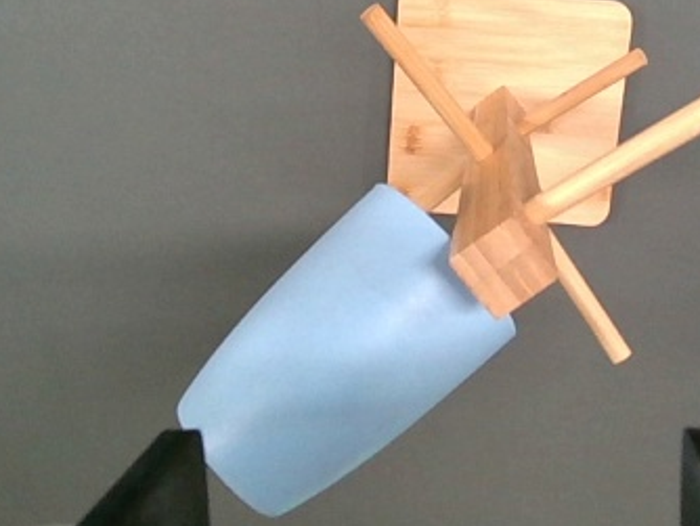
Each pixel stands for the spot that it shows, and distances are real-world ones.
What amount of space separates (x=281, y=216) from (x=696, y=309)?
32.1cm

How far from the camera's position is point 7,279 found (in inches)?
26.57

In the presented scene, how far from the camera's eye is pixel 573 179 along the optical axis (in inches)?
10.15

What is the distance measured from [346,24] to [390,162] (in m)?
0.10

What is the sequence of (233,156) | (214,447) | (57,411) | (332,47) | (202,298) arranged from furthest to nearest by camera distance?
(57,411)
(202,298)
(233,156)
(332,47)
(214,447)

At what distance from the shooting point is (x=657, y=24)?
1.743 ft

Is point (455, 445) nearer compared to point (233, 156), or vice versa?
point (233, 156)

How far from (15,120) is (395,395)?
18.17 inches

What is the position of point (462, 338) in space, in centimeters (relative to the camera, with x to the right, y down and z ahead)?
(3.8, 2.5, 27.6)

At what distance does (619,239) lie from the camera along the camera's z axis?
58.5 cm

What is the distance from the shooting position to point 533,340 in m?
0.62

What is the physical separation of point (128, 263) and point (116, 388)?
106 millimetres

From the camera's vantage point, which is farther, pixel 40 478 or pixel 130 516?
pixel 40 478

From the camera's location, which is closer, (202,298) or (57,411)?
(202,298)

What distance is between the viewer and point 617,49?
53.5cm

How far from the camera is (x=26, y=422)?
0.71m

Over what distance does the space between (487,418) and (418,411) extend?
1.211 feet

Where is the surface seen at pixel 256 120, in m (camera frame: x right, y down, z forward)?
(-0.067, -0.105, 0.602)

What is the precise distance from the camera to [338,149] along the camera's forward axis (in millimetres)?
599

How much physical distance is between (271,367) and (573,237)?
0.36 meters

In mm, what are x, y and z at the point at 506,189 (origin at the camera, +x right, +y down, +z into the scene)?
(55, -26, 280)

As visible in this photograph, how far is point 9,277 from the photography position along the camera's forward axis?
0.67m

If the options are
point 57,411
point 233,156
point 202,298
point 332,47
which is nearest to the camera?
point 332,47
